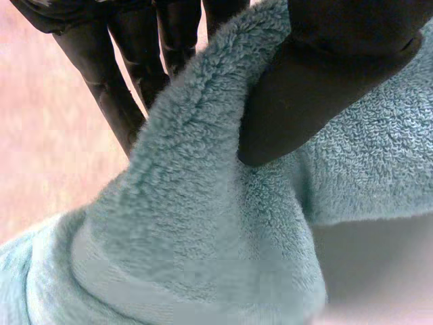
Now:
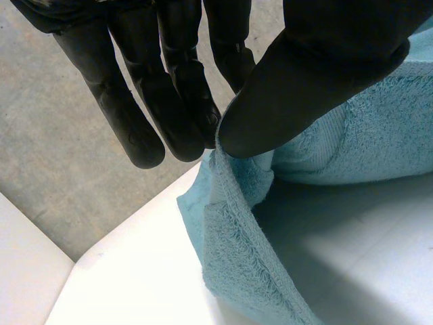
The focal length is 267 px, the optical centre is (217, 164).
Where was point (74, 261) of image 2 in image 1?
out of view
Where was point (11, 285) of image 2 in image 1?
out of view
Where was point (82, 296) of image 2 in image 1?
out of view
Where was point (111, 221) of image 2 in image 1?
out of view
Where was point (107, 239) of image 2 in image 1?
out of view
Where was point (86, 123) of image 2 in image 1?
[6, 123]
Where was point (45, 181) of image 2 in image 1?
out of view
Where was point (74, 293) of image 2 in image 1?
out of view
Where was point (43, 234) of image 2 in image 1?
out of view
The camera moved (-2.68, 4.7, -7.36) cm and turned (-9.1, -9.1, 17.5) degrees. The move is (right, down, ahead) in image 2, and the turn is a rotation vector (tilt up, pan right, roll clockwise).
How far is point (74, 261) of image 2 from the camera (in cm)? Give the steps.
Match in image 1: out of view, so can't triangulate
Depth ≈ 62.8 cm
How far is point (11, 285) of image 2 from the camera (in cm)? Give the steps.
Match in image 1: out of view, so can't triangulate
Depth ≈ 44.1 cm
